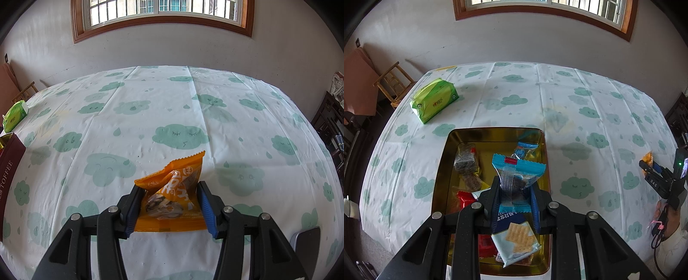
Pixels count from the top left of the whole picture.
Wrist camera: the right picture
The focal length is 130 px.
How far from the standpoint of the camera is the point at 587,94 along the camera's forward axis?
1.180 feet

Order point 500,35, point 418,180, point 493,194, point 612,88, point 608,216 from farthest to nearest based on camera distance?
point 500,35 > point 612,88 > point 418,180 > point 608,216 > point 493,194

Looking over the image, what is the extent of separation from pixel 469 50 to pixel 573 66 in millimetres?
956

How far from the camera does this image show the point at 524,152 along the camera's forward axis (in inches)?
9.14

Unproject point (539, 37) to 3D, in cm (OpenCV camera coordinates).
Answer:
(20.1, -88.3, 79.4)

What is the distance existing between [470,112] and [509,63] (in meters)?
0.304

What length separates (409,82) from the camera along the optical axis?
3.388 ft

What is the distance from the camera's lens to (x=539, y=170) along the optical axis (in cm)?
10.1

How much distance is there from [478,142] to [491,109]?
0.335 feet

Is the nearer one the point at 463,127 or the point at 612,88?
the point at 463,127

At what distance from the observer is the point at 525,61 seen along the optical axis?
3.282 feet

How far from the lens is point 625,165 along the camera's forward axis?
23.5 cm

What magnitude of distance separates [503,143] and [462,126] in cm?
11.1

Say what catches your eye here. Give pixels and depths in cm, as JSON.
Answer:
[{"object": "blue packet", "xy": [516, 172], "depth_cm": 10.1}, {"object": "gold tin", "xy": [440, 172], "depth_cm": 19.2}]

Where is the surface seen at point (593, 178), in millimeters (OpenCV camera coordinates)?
(157, 64, 227)

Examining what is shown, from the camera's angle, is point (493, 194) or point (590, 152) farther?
point (590, 152)

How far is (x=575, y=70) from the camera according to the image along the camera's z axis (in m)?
0.448

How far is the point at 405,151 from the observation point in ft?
0.857
